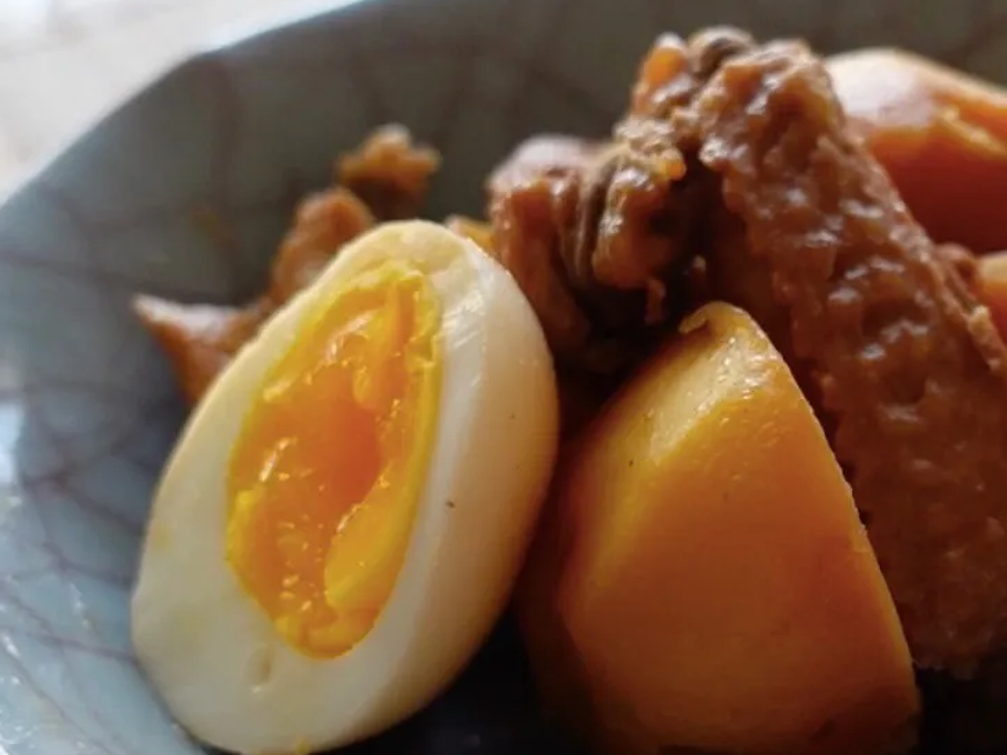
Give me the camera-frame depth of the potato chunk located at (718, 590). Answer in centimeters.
It's about 22.0 centimeters away.
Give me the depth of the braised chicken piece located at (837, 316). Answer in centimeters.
It's about 22.9 centimeters away.
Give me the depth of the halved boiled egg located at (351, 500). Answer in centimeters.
It's about 23.6 centimeters away.
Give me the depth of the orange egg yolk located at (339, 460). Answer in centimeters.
It's about 23.8 centimeters away.
